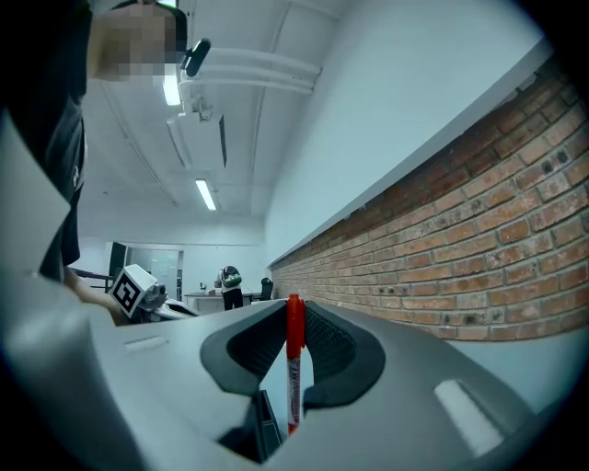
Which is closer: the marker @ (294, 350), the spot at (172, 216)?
The marker @ (294, 350)
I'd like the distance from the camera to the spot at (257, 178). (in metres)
2.64 m
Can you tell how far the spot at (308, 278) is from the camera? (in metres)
1.39 m
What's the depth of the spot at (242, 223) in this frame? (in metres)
4.08 m
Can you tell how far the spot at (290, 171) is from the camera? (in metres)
1.60 m
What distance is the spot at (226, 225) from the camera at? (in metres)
3.94 m
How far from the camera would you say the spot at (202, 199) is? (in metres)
3.27 m
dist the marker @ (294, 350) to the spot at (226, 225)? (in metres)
4.39 m
